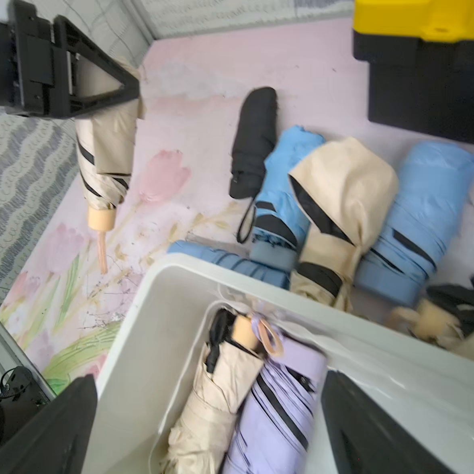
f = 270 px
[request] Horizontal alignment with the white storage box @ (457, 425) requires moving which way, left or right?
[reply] right
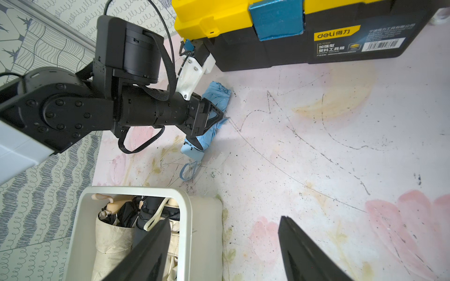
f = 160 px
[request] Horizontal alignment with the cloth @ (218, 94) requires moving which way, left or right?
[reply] left
